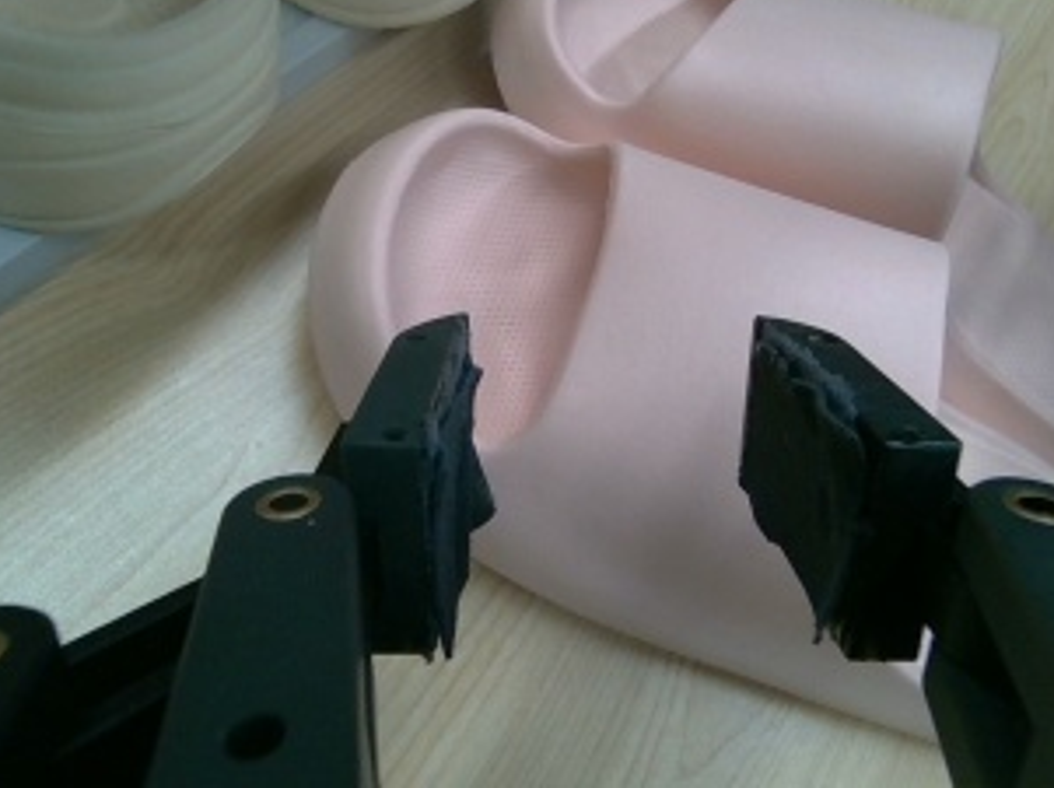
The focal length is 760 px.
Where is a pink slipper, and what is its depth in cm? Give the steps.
Position in the image: (611, 253)
Edges: (581, 610), (718, 175)
Size in pixels = sqrt((718 - 581)^2 + (610 - 175)^2) = 456 px
True size ≈ 10.6 cm
Depth = focal length * true size / size in pixels = 760 * 10.6 / 456 = 17.7 cm
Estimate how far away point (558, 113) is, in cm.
21.3
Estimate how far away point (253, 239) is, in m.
0.196
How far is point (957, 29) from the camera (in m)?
0.206
